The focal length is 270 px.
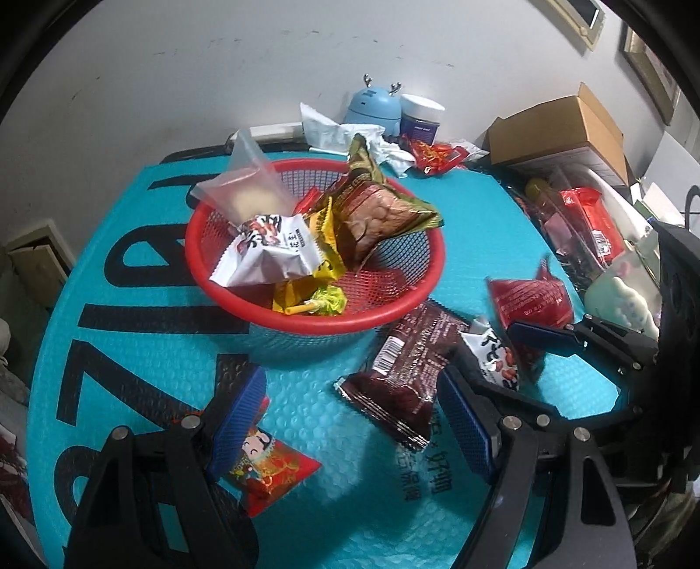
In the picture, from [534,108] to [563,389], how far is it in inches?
17.24

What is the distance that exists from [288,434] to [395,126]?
41.6 centimetres

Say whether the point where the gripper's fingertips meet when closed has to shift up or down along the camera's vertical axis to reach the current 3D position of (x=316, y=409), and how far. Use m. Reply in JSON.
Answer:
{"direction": "down", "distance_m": 0.036}

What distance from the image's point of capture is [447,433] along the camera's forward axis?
15.5 centimetres

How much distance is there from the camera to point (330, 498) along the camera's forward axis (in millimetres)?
123

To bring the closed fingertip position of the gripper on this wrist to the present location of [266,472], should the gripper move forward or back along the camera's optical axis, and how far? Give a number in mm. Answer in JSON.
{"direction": "back", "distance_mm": 27}

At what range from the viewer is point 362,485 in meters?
0.130

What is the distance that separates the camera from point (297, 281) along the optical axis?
178mm

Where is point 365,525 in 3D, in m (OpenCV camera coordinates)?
(0.010, 0.135, 0.114)

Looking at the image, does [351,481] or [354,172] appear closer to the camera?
[351,481]

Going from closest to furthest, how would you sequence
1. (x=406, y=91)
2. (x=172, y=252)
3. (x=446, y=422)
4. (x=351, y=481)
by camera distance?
(x=351, y=481) < (x=446, y=422) < (x=172, y=252) < (x=406, y=91)

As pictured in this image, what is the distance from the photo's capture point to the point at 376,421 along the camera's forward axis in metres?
0.151

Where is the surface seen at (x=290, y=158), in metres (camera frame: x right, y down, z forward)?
(-0.081, -0.192, 0.334)

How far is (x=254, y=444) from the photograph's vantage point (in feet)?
0.354

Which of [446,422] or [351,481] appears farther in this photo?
[446,422]

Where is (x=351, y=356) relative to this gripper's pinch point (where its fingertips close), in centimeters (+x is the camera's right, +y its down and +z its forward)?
(0.2, 0.7, 5.0)

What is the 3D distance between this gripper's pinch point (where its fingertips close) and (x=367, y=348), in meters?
0.058

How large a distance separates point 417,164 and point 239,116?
302 mm

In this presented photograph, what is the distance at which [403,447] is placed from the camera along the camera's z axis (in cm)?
14.7

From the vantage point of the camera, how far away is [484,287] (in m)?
0.238

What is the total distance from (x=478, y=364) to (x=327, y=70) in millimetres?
448

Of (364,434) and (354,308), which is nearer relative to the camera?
(364,434)

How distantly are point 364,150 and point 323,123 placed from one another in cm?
17.5

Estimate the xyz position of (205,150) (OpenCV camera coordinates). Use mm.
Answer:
(-242, -247, 360)

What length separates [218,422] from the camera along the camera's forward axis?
0.071 meters

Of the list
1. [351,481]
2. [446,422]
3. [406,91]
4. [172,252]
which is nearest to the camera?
[351,481]

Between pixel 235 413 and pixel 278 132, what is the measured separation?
0.394m
